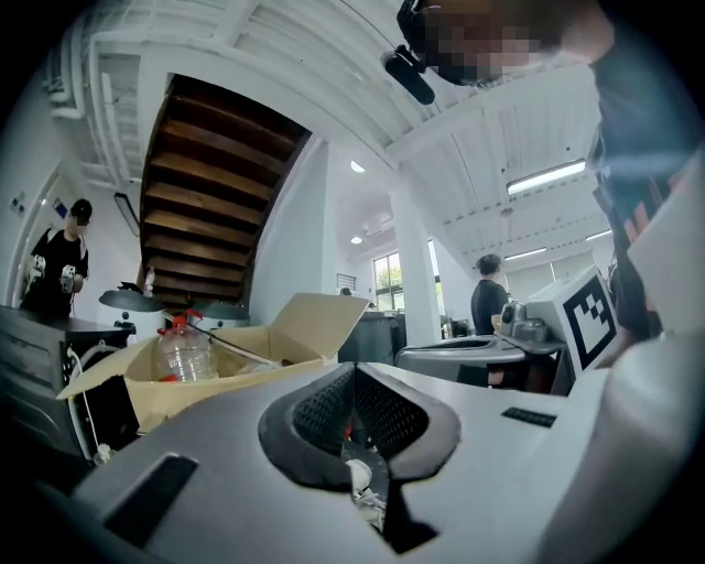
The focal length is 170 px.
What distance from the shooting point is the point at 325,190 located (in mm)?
1002

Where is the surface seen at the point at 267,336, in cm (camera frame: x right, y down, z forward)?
(-49.2, 31.2, 84.4)

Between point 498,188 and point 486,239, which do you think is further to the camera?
point 486,239

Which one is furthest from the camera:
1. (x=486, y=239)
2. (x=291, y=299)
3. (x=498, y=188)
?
(x=486, y=239)

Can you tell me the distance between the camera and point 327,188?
1014 mm

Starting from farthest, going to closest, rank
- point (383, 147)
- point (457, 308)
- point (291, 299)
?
point (457, 308) → point (383, 147) → point (291, 299)

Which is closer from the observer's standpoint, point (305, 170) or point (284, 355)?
point (284, 355)

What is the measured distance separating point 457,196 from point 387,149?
1452 millimetres

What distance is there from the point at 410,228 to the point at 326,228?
0.929m

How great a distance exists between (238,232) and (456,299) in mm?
6777

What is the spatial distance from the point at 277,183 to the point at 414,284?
1.615 m

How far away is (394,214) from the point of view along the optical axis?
1668 mm

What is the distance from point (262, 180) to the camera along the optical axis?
1.348 m

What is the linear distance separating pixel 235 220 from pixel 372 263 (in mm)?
4704

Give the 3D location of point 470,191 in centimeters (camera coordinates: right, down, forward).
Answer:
(173.4, -134.8, 200.4)

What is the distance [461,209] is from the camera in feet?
8.086

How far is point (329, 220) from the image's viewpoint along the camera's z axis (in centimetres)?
97.2

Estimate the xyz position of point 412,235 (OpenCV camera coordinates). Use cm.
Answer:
(54.7, -43.6, 149.5)

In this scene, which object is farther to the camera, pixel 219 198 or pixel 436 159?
pixel 436 159

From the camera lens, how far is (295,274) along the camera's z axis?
108.4 cm

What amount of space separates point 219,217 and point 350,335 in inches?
69.65

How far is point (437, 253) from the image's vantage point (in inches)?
252.22

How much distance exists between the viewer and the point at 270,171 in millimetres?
1267
